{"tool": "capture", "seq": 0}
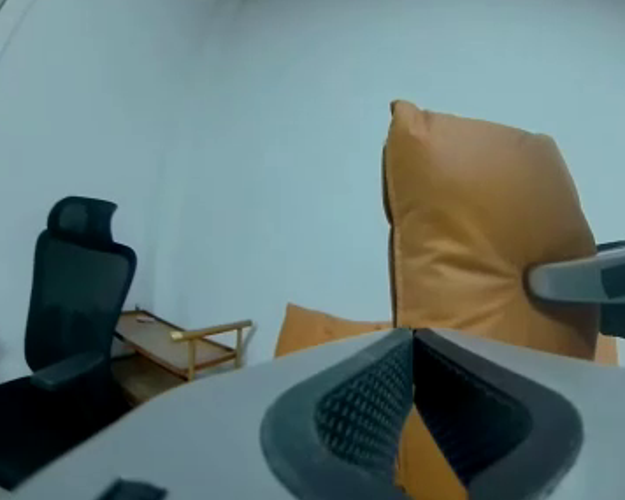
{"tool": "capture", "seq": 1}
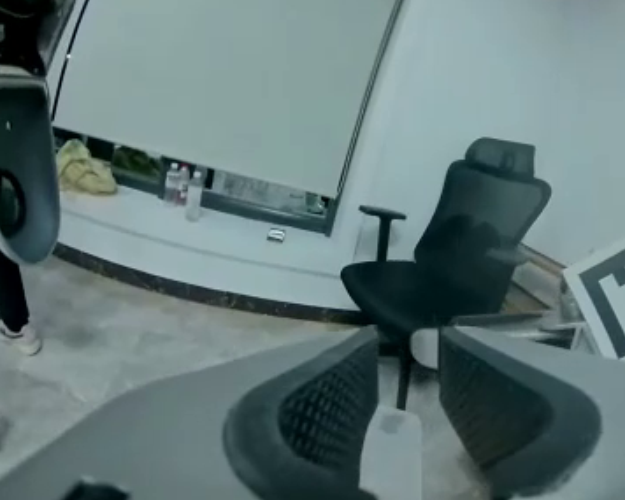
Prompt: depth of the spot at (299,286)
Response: 1.312 m

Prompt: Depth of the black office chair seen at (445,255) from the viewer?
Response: 1.072 m

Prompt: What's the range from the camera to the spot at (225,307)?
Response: 1.350 m

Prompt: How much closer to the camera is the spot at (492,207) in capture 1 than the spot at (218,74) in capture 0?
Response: 0.391 m

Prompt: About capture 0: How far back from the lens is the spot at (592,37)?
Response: 0.484 m

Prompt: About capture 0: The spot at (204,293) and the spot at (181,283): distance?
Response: 0.158 m

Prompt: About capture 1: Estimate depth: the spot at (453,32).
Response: 0.859 m

